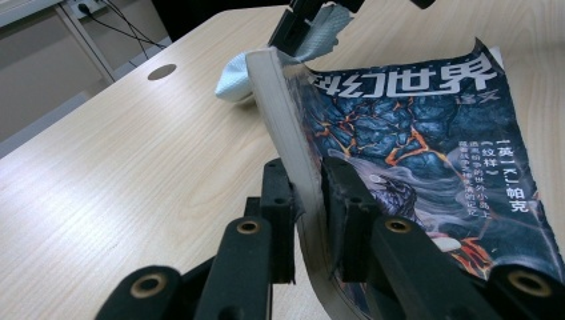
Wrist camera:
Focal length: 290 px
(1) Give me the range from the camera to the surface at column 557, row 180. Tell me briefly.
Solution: About 172 mm.
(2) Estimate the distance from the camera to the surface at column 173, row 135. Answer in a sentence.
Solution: Its depth is about 319 mm.
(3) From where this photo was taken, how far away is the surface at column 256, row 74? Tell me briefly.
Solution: Approximately 83 mm.
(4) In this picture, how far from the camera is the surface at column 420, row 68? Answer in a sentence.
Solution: Its depth is about 282 mm.
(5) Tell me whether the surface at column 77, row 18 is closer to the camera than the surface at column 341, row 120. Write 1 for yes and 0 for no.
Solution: 0
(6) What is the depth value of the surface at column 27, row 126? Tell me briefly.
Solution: Estimated at 1075 mm.
